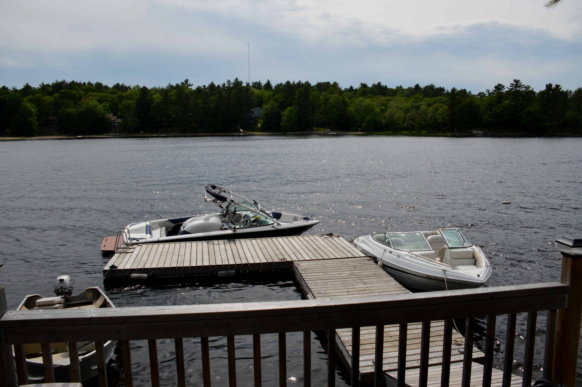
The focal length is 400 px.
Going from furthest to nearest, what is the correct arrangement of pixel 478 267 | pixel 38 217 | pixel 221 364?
pixel 38 217 > pixel 478 267 > pixel 221 364

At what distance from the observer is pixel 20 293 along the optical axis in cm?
1259

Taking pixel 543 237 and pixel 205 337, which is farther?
pixel 543 237

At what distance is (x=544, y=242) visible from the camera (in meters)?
17.4

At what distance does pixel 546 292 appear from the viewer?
276cm

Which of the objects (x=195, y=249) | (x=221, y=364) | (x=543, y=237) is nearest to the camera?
(x=221, y=364)

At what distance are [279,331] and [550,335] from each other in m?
2.02

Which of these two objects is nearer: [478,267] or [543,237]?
[478,267]

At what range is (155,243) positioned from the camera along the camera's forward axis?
584 inches

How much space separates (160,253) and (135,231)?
316 cm

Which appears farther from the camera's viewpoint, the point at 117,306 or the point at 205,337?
the point at 117,306

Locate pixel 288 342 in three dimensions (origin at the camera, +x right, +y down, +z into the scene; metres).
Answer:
(-0.05, 3.40, 9.09)

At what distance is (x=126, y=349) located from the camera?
2396 mm

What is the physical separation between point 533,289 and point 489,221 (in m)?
20.6

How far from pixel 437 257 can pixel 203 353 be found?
1100 cm

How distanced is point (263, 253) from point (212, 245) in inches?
83.1

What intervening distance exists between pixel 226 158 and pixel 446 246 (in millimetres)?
46853

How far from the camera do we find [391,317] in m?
2.54

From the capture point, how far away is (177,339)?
2402 millimetres

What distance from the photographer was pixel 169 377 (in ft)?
25.8

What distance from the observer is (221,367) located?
26.8 feet

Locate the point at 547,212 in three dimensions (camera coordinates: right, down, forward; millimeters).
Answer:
(15088, 1113, 23438)

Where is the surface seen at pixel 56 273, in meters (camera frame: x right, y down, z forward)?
(-8.38, 2.87, 14.24)
